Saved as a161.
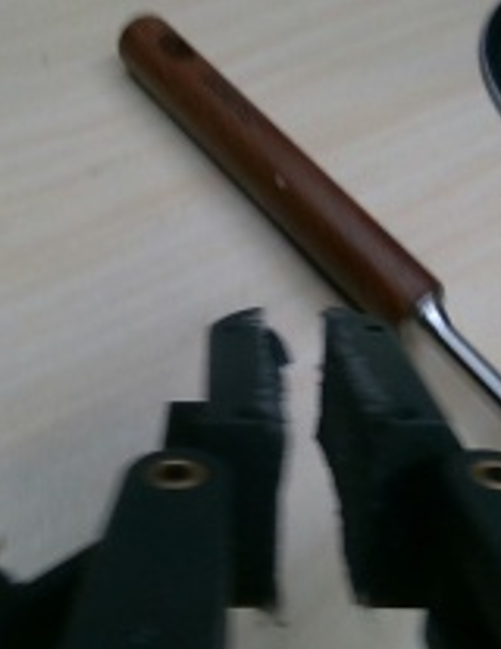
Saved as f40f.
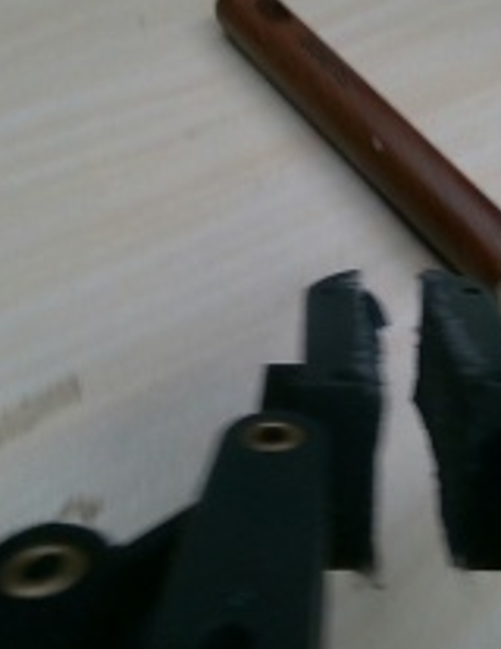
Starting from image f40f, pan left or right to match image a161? right
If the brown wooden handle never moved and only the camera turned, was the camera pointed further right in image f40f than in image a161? no
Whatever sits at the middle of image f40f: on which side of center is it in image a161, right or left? left
